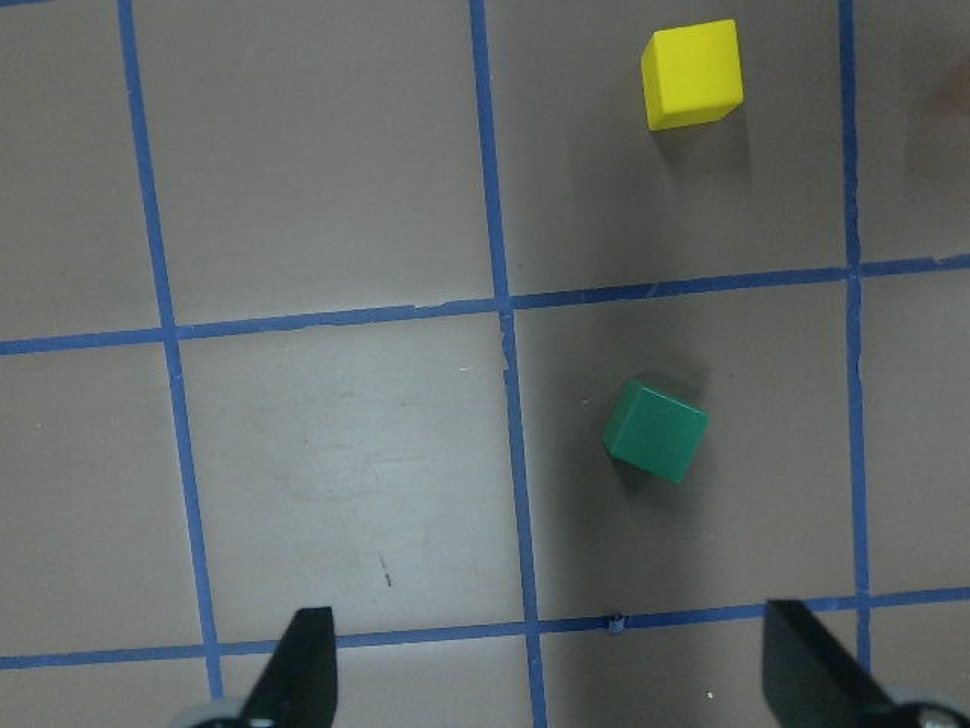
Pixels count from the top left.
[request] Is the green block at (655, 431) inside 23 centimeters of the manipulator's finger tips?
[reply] no
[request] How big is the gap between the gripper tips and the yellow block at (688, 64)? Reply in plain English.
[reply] The yellow block at (688, 64) lies roughly 0.373 meters from the fingertips.
